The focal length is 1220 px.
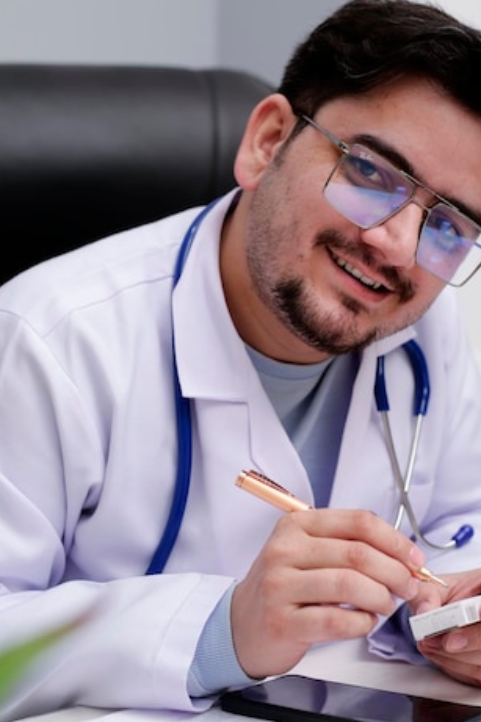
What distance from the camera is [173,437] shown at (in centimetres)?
121

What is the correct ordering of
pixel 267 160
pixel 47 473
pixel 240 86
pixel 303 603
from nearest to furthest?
pixel 303 603, pixel 47 473, pixel 267 160, pixel 240 86

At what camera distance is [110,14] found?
2.45 m

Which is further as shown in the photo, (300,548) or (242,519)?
(242,519)

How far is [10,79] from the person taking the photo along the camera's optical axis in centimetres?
153

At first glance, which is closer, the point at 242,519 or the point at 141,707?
the point at 141,707

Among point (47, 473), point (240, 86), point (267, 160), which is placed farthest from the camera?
point (240, 86)

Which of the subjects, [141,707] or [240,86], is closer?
[141,707]

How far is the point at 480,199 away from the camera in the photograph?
1.29m

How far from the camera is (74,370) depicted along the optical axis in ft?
3.86

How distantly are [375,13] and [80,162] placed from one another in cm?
42

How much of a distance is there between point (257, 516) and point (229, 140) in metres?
0.59

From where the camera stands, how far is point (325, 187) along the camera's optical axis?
124 cm

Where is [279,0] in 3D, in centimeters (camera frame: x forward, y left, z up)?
(264, -8, 78)

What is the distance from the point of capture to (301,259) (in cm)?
127

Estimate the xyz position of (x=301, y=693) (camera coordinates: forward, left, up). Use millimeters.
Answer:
(953, -48, -263)

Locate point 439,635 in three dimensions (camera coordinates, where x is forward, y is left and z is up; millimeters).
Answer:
(1053, -174, -239)

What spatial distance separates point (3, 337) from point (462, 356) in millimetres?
648

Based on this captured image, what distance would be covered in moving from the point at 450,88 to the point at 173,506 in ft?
1.67

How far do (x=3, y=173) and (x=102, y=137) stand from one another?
14cm

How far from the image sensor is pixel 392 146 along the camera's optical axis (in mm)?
1231

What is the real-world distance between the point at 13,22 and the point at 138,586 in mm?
1551

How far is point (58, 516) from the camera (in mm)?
1160
